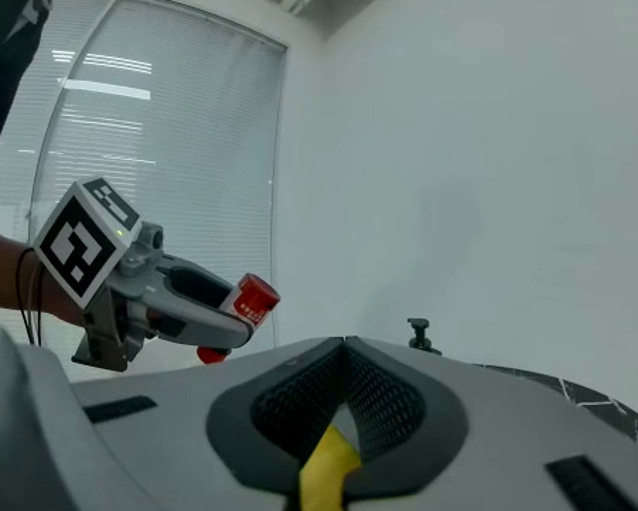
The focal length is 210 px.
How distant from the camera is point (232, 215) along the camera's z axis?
97.0 cm

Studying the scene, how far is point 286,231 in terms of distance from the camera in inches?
42.12

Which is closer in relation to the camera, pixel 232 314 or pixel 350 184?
pixel 232 314

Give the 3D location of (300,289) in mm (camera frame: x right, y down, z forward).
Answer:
(-91, 167, 1058)

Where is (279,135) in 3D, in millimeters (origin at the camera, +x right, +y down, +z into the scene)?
(-227, -636, 1043)

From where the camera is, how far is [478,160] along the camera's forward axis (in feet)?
1.65

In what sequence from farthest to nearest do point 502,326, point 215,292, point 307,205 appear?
point 307,205 > point 502,326 > point 215,292

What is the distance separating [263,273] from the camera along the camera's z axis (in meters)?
1.07

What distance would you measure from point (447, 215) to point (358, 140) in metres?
0.54

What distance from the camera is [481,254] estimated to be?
0.52m

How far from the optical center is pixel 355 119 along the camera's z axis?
884 millimetres

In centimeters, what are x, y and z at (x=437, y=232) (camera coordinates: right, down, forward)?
(37.8, -6.8, 61.5)

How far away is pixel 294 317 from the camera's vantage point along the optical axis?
1.07 metres

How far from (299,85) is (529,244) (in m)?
1.41

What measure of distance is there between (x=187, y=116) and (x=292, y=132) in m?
0.54

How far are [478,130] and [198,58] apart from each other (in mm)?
1296

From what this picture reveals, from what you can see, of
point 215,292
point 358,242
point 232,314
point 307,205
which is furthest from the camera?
point 307,205

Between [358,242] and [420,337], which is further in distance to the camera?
[358,242]

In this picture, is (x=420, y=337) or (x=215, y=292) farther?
(x=420, y=337)

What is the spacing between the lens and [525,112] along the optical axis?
366 millimetres

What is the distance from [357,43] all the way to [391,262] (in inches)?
50.18

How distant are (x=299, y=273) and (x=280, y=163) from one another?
57.7cm

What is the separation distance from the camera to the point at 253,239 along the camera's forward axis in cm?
103.6
